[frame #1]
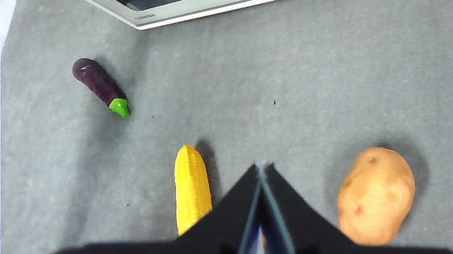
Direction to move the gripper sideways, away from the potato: left.
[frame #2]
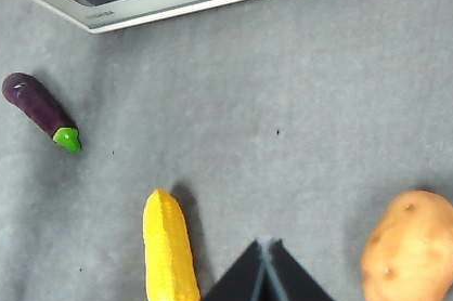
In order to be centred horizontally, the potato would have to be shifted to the left.
